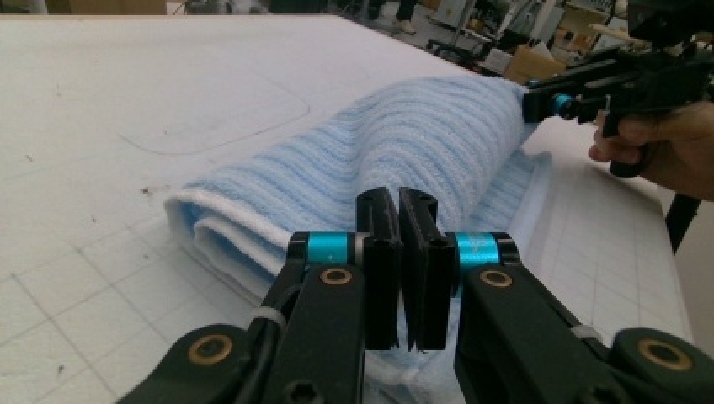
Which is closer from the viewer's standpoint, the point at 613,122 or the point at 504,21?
the point at 613,122

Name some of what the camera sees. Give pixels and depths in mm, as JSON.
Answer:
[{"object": "towel", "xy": [421, 143], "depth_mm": 177}]

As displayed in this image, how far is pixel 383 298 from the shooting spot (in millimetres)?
79

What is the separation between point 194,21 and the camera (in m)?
0.40

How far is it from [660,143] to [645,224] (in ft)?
0.23

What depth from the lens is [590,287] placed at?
0.21m

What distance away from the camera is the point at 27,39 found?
268 millimetres

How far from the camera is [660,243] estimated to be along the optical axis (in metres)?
0.27

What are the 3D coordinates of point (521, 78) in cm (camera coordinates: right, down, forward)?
(127.9, -94.5, 280.1)

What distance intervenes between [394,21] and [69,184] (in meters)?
4.08

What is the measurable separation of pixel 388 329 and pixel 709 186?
0.34 m

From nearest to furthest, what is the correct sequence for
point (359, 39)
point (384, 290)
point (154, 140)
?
point (384, 290) < point (154, 140) < point (359, 39)

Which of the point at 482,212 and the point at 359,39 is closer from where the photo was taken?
the point at 482,212

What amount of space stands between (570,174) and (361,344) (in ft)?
1.13

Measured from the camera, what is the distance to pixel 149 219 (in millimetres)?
162

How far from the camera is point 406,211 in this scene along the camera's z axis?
92 mm

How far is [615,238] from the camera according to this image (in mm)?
260

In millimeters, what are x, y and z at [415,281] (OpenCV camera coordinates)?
(13, 18, 80)
